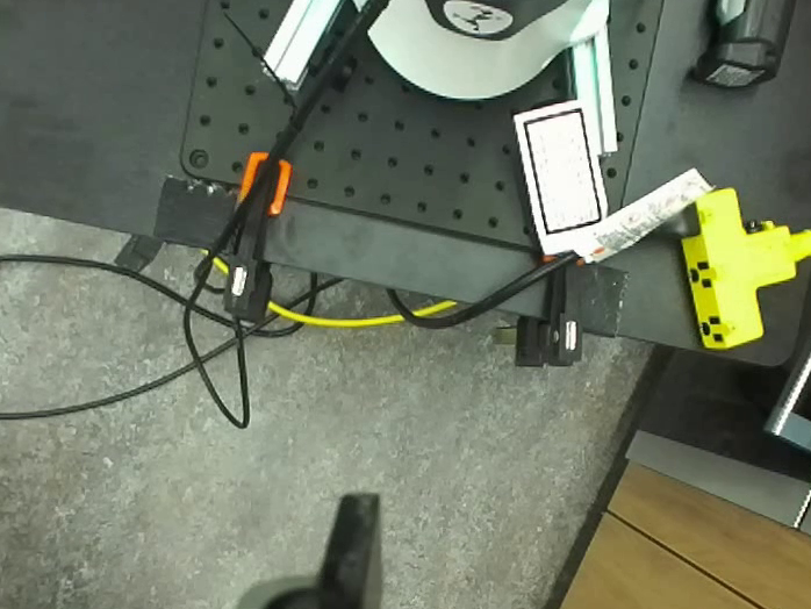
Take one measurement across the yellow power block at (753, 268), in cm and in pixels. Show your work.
Real size ≈ 9.5 cm
Edges: (724, 347), (770, 222)
Apparent size = √((770 − 724)² + (347 − 222)²) = 133 px
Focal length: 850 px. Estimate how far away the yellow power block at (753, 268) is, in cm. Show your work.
Distance = focal length × real size ÷ apparent size = 850 × 9.5 ÷ 133 = 60.7 cm
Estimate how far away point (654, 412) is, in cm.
121.9
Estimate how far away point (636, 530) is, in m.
1.166
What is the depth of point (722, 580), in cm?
91.0
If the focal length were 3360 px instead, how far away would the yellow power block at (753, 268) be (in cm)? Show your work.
Distance = focal length × real size ÷ apparent size = 3360 × 9.5 ÷ 133 = 240.0 cm
